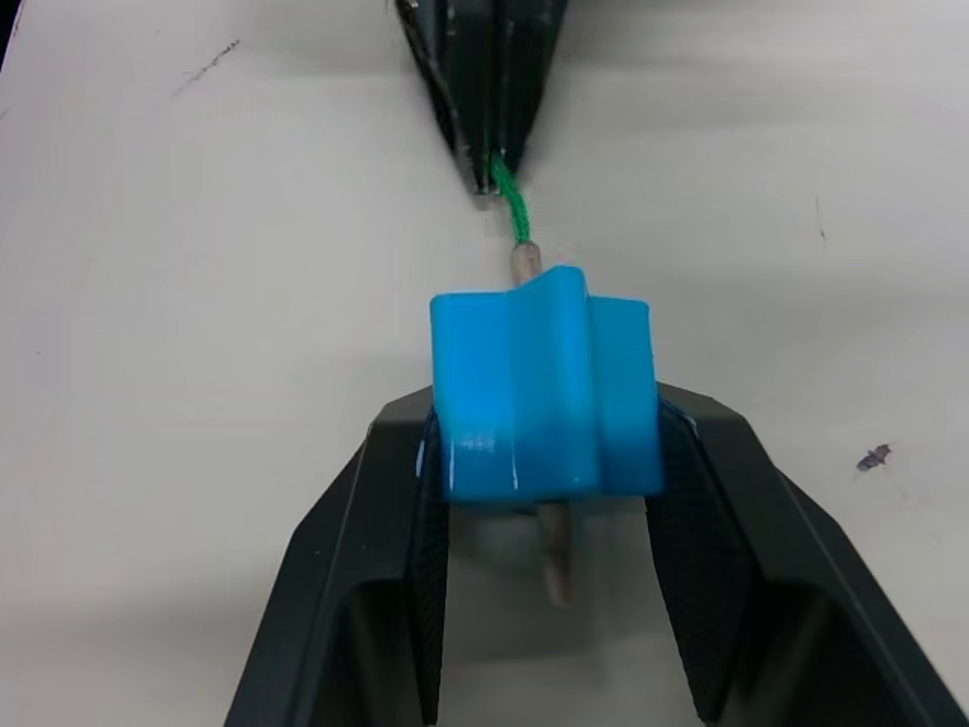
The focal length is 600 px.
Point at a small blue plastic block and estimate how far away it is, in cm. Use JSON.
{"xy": [547, 405], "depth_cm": 7.4}
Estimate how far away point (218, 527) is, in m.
0.09
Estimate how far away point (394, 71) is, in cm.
13.0
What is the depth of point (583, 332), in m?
0.08
